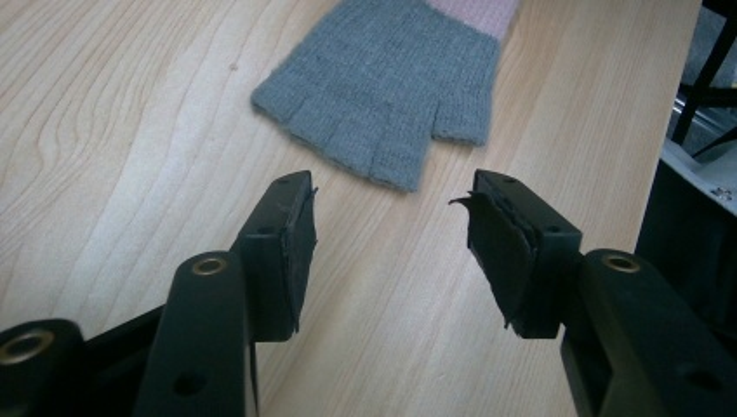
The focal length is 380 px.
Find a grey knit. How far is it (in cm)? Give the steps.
Position in the image: (379, 86)
Endpoints: (302, 42), (485, 137)
Size in the image = sqrt((485 - 302)**2 + (137 - 42)**2) = 206 px
True size ~ 11.1 cm
Depth = focal length * true size / size in the image = 380 * 11.1 / 206 = 20.5 cm
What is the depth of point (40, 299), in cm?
15.1
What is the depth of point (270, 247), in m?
0.078
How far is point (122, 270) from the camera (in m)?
0.159
